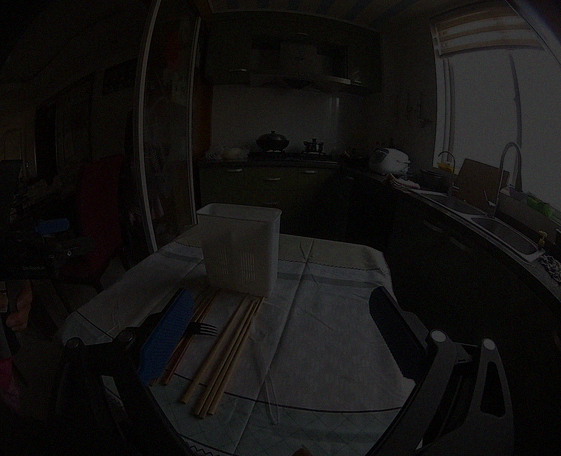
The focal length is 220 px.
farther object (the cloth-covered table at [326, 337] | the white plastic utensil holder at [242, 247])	The white plastic utensil holder
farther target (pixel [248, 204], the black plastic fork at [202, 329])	Pixel [248, 204]
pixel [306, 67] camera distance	1.6 m
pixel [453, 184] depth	1.0 m
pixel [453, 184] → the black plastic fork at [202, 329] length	1.5 m
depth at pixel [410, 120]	1.5 m
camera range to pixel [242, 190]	1.9 m
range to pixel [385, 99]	1.7 m
